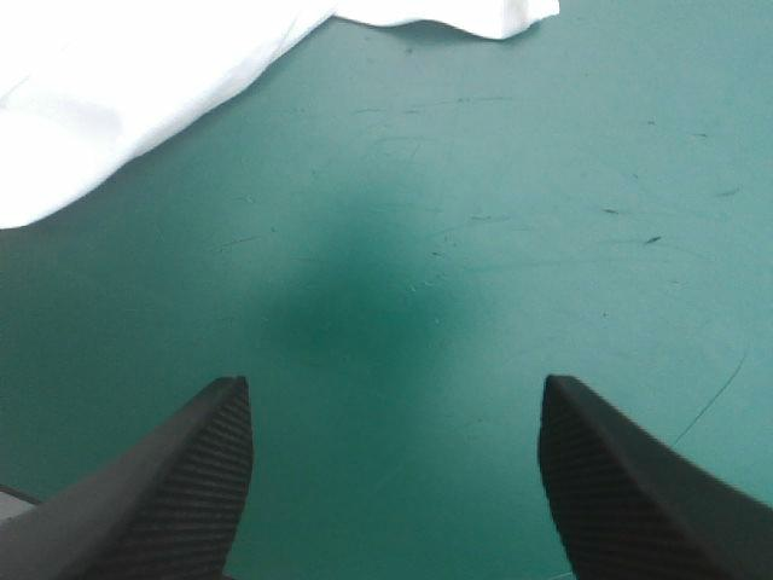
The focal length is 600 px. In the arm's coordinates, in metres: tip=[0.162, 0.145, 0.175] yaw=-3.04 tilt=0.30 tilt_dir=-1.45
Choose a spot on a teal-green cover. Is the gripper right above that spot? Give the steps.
Teal-green cover: pixel (483, 242)
Going straight down, the gripper lands at: (389, 332)
Offset right in the image ≈ 0.034 m
Offset up in the image ≈ 0.035 m
Image right, in the arm's axes = (cos(yaw), sin(yaw)) = (cos(-3.04), sin(-3.04)) = (-0.995, -0.101)
Image up, in the arm's axes = (-sin(yaw), cos(yaw)) = (0.101, -0.995)
Move = offset right · image right + offset up · image up = 0.034 · (-0.995, -0.101) + 0.035 · (0.101, -0.995) = (-0.030, -0.038) m
New position = tip + move = (0.162, 0.145) + (-0.030, -0.038) = (0.132, 0.107) m
Distance to move = √((-0.030)² + (-0.038)²) = 0.048 m
Lined up (within 0.02 m)? 0.048 ≥ 0.02, so no
